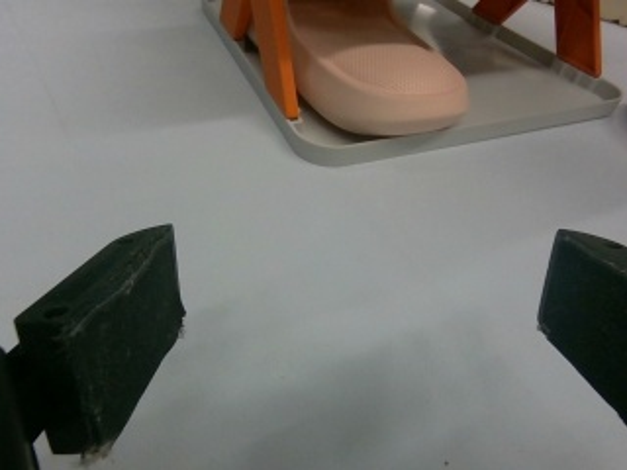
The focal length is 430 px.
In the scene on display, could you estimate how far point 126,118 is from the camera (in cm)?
23.9

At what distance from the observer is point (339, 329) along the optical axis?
15.5 cm

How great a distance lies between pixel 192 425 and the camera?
0.128 m

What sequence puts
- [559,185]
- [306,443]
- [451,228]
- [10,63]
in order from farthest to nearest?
[10,63] > [559,185] > [451,228] > [306,443]

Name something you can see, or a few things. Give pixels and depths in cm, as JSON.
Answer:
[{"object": "pink slide", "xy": [375, 69], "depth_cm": 22.2}]

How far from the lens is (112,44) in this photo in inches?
11.96

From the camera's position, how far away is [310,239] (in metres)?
0.185

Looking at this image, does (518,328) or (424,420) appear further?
(518,328)

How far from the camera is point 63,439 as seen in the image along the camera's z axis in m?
0.067

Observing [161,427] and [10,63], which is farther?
[10,63]

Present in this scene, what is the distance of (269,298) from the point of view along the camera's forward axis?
0.532 ft

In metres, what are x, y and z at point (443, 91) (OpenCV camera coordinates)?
(0.068, -0.076, 0.221)

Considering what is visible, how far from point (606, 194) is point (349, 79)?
0.151m

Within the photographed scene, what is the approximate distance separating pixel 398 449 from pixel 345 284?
0.206 ft

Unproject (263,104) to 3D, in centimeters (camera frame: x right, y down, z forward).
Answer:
(-3.0, -7.9, 25.9)

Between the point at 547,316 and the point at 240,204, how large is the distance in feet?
0.454

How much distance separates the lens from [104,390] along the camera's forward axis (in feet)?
0.227

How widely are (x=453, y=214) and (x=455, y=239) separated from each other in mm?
17
